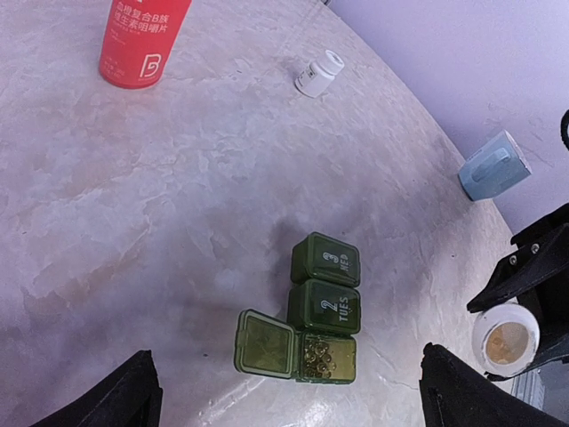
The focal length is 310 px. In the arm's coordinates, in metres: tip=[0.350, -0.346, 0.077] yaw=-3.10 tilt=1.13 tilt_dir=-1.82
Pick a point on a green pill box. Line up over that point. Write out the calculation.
Green pill box: at (321, 257)
Spot straight below the gripper: (245, 376)
Gap right in the picture ≈ 0.047 m
Gap up in the picture ≈ 0.070 m
Picture right, in the arm's axes = (cos(yaw), sin(yaw)) = (cos(-3.10), sin(-3.10)) = (-0.999, -0.042)
Picture up, in the arm's axes = (-sin(yaw), cos(yaw)) = (0.042, -0.999)
Move = gap right * picture right + gap up * picture up = 0.047 * (-0.999, -0.042) + 0.070 * (0.042, -0.999) = (-0.044, -0.072) m
Goal = tip + move = (0.350, -0.346) + (-0.044, -0.072) = (0.306, -0.418) m
Distance to move = sqrt((-0.044)^2 + (-0.072)^2) = 0.084 m
Already lined up (within 0.02 m)? 0.084 >= 0.02, so no
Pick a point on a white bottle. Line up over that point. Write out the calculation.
White bottle: at (323, 70)
Spot straight below the gripper: (245, 376)
Gap right in the picture ≈ 0.063 m
Gap up in the picture ≈ 0.273 m
Picture right, in the arm's axes = (cos(yaw), sin(yaw)) = (cos(-3.10), sin(-3.10)) = (-0.999, -0.042)
Picture up, in the arm's axes = (-sin(yaw), cos(yaw)) = (0.042, -0.999)
Move = gap right * picture right + gap up * picture up = 0.063 * (-0.999, -0.042) + 0.273 * (0.042, -0.999) = (-0.051, -0.275) m
Goal = tip + move = (0.350, -0.346) + (-0.051, -0.275) = (0.299, -0.621) m
Distance to move = sqrt((-0.051)^2 + (-0.275)^2) = 0.280 m
Already lined up (within 0.02 m)? 0.280 >= 0.02, so no
